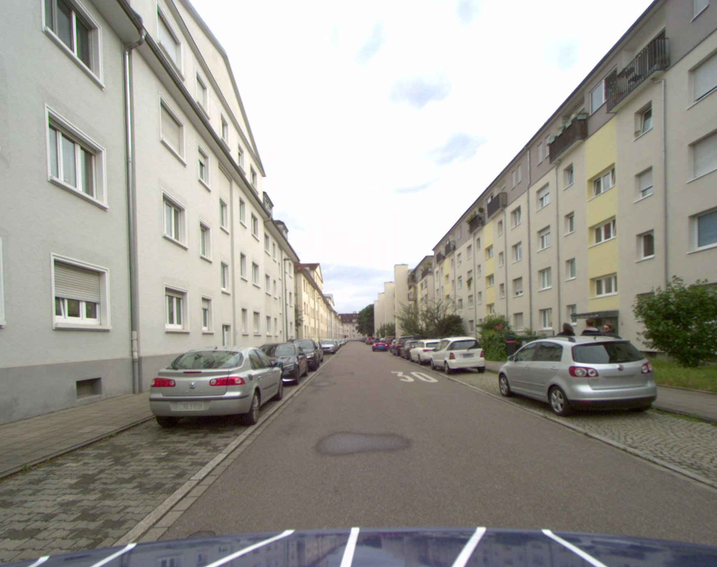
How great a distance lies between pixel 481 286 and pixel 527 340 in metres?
17.4

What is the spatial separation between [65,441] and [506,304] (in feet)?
103

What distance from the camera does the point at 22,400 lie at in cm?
665

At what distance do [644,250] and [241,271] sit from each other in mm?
19666

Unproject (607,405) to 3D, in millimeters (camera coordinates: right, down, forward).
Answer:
(4495, 2203, 6479)

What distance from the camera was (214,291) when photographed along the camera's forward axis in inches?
650

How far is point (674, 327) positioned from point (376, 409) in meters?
9.30

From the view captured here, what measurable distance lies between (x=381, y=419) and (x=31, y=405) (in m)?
6.79

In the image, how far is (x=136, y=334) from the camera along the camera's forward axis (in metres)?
10.4

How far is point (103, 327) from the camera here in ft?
30.7

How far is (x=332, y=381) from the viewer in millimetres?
14132

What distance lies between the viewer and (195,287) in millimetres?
14531

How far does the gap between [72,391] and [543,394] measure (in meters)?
10.3

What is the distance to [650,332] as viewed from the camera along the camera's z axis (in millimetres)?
11443

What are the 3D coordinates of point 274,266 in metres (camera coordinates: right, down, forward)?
(-6.80, -1.25, 30.53)

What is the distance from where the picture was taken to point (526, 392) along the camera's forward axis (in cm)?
841

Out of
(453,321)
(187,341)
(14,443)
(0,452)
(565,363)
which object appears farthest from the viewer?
(453,321)

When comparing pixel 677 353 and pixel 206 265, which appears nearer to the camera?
pixel 677 353

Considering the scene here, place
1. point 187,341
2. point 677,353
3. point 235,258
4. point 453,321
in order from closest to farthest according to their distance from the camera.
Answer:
1. point 677,353
2. point 187,341
3. point 235,258
4. point 453,321

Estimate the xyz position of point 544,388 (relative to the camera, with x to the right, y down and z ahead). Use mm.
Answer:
(3933, 2245, 7675)

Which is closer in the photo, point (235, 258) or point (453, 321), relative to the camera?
point (235, 258)

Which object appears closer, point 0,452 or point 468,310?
point 0,452

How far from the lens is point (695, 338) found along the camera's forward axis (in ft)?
35.2
